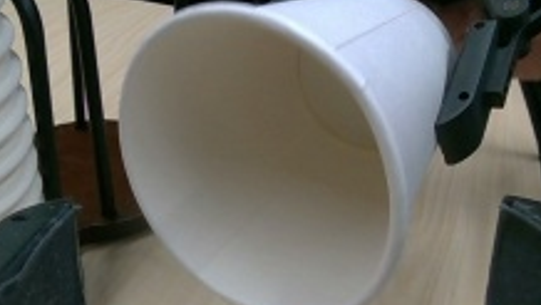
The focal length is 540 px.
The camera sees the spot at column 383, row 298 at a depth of 25.1 centimetres.
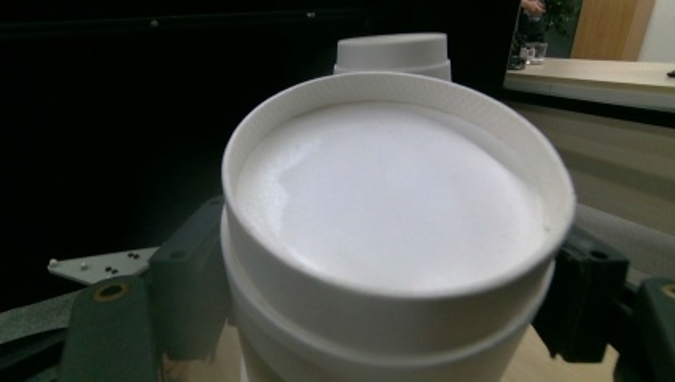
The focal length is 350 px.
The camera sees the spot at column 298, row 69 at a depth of 129.0 centimetres.
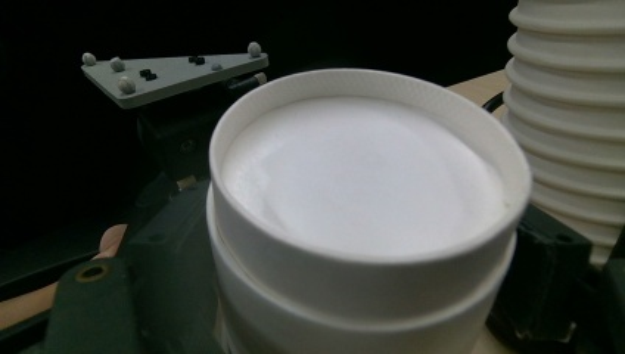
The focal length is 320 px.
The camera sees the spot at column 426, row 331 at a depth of 5.8 centimetres.
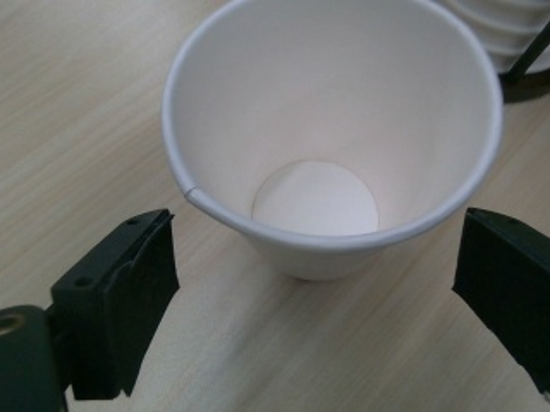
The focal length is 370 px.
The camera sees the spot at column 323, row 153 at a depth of 17.8 centimetres.
